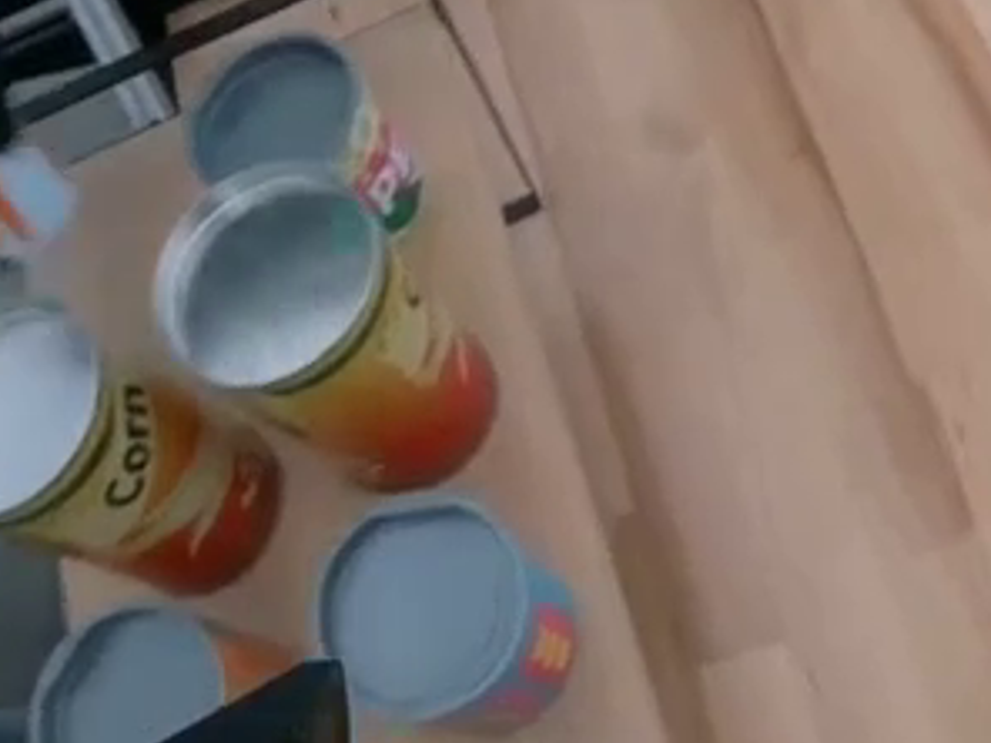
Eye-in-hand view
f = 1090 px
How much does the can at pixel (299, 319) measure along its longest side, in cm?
I'd put the can at pixel (299, 319) at 11 centimetres.
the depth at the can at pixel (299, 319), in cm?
Close to 29 centimetres.
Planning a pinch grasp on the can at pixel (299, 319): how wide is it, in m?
0.05 metres, roughly.
